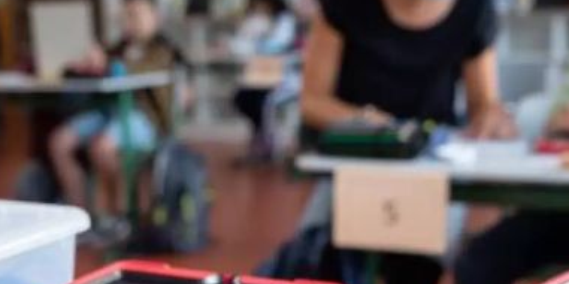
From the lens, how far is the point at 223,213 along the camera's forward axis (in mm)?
4463

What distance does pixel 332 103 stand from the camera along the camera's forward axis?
2.05 meters

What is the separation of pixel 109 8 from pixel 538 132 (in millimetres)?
5372

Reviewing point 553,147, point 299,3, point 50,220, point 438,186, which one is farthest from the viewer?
point 299,3

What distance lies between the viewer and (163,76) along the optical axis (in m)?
4.10

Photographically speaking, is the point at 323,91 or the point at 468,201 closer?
the point at 468,201

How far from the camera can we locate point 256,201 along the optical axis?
4739 mm

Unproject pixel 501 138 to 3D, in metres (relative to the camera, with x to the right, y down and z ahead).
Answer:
(0.44, -0.01, 2.03)

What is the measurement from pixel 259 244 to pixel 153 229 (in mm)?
430

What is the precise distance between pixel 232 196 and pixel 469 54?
2.88m

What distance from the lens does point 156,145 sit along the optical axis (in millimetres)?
4028

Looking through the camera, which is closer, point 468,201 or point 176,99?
point 468,201

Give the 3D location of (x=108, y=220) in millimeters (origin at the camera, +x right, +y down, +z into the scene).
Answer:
(-757, 337, 4108)

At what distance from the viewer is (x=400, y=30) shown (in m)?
2.05

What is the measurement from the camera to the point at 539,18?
6.40 m

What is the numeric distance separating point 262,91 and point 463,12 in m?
3.54

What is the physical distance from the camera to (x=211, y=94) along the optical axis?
23.1 ft

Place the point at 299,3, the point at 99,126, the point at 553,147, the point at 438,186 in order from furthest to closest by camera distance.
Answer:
the point at 299,3 > the point at 99,126 > the point at 553,147 > the point at 438,186

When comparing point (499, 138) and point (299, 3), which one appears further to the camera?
point (299, 3)

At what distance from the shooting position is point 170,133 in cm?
416

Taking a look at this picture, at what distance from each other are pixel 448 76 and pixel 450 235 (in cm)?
37

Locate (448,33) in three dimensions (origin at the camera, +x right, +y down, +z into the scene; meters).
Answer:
(0.34, -0.22, 2.06)

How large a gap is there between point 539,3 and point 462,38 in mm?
4381
